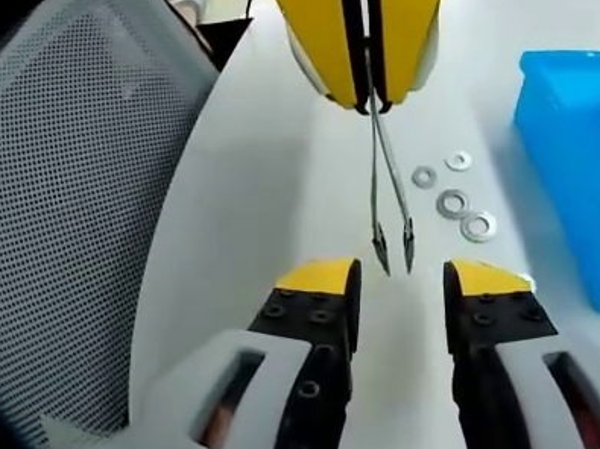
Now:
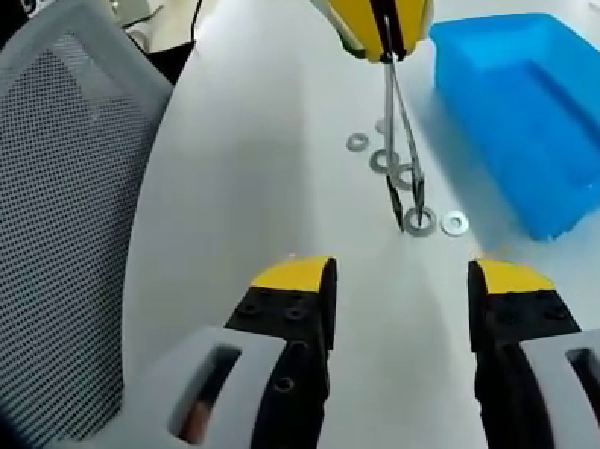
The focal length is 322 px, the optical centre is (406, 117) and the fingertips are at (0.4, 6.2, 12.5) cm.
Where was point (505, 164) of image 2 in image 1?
[577, 225]
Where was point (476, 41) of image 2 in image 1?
[564, 76]
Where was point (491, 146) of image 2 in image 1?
[565, 202]
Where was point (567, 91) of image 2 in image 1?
out of view
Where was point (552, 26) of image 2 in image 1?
out of view
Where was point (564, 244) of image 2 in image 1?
out of view
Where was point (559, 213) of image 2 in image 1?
out of view
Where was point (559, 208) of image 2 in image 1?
out of view
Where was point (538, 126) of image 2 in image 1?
out of view
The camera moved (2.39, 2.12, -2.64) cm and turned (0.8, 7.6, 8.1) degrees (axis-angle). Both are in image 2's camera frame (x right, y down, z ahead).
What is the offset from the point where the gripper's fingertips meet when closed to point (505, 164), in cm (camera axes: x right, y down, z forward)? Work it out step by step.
Match in image 1: (577, 225)
Lens distortion: too large to triangulate
Depth ≈ 17.7 cm
Right of the camera ≈ 5.7 cm
Down from the camera ≈ 2.7 cm
From the fingertips = (right, down, depth) - fingertips = (5.7, 2.7, 17.7) - (0.4, 6.2, 12.5) = (5.3, -3.5, 5.2) cm
Between the fingers? no
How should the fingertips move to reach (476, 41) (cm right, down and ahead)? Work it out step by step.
Match in image 1: (564, 76)
Lens distortion: too large to triangulate
Depth ≈ 25.3 cm
Right of the camera ≈ 5.7 cm
Down from the camera ≈ -6.2 cm
From the fingertips = (right, down, depth) - fingertips = (5.7, -6.2, 25.3) - (0.4, 6.2, 12.5) = (5.3, -12.4, 12.8) cm
Between the fingers? no
